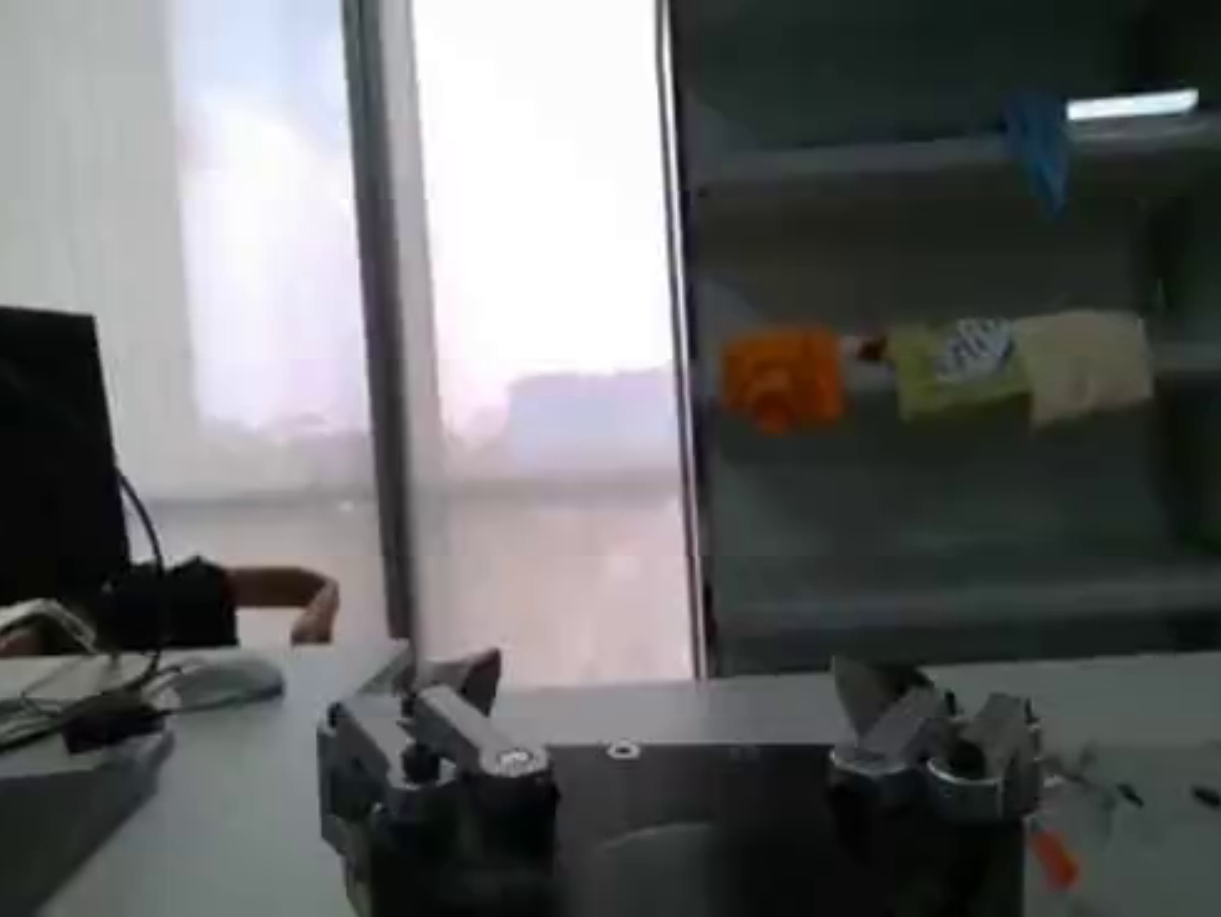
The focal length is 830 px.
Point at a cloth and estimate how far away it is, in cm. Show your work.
Position in the image: (1082, 352)
Edge pixels: (1025, 374), (1147, 347)
Size in the image = sqrt((1147 - 1025)^2 + (374 - 347)^2) = 125 px
Actual size: about 19.1 cm
Distance from the camera = focal length * actual size / size in the image = 830 * 19.1 / 125 = 126.8 cm
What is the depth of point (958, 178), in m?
1.309
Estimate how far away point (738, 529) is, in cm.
164.5
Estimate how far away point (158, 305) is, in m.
1.974
